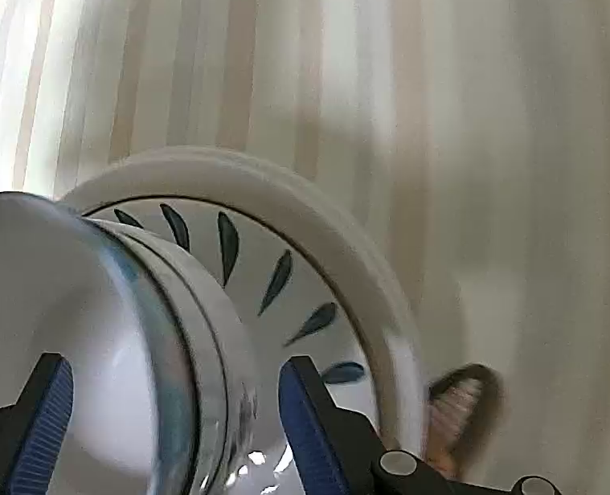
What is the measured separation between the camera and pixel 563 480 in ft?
0.588

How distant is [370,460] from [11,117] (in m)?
0.309

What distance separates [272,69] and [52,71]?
0.494ft

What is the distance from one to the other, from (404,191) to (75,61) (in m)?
0.209

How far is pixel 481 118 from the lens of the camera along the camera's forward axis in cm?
19.7

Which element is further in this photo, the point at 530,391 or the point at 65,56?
the point at 65,56

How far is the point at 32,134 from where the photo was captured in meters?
0.270

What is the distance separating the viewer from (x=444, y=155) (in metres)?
0.202

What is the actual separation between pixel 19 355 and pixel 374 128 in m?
0.172

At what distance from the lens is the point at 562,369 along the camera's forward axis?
0.184m

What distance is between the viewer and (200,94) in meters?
0.235

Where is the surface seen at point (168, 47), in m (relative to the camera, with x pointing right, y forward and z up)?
(-0.069, 0.243, 0.107)

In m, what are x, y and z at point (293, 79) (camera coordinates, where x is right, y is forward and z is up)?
(-0.003, 0.222, 0.078)

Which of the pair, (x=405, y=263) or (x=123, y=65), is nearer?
(x=405, y=263)

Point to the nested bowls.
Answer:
[97,401]

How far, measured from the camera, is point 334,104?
216mm

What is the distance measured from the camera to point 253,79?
8.96 inches

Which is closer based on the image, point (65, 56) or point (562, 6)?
point (562, 6)

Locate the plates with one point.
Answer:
[306,296]
